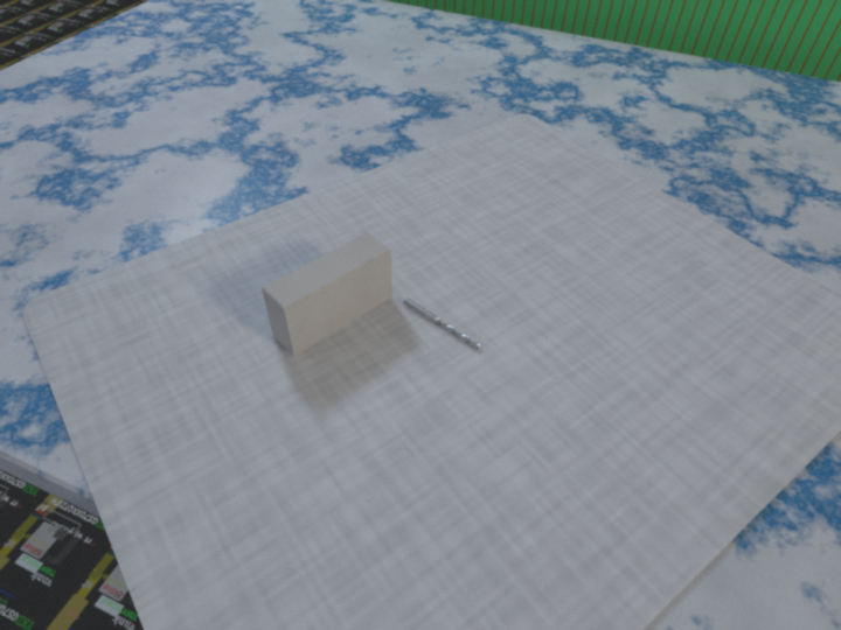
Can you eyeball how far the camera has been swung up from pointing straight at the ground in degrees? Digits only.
43

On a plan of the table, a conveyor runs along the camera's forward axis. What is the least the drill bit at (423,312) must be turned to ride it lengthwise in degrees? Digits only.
51

